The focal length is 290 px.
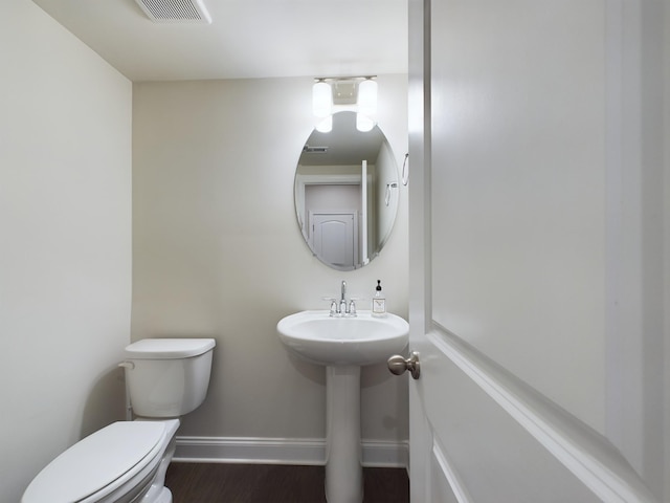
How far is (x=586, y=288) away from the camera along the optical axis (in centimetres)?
23

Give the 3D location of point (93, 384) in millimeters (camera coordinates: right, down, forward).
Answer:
(-1183, 649, 1414)

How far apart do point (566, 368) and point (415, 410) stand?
0.52m

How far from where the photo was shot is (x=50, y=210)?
1209mm

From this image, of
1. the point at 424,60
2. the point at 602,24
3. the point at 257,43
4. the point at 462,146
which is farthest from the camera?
the point at 257,43

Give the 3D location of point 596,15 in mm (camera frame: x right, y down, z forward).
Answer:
(192, -174, 212)

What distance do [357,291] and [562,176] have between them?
4.63 feet

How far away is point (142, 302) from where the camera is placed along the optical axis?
165 centimetres

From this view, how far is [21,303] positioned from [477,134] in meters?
1.60

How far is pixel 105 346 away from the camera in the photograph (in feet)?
4.85

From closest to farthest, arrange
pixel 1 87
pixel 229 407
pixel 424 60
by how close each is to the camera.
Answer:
pixel 424 60 < pixel 1 87 < pixel 229 407

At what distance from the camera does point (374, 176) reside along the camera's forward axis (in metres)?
1.64

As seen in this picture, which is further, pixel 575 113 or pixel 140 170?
pixel 140 170

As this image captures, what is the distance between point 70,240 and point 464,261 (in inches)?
64.3

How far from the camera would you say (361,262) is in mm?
1630

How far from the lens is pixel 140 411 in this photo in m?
1.42

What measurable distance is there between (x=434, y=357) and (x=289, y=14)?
1403 mm

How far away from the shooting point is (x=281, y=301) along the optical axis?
1627 mm

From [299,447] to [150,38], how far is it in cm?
219

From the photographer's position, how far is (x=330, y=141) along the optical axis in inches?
64.7

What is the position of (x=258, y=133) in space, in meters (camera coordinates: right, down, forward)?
(-0.44, -0.67, 1.64)

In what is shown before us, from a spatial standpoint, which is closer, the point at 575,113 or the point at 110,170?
the point at 575,113

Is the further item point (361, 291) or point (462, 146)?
point (361, 291)
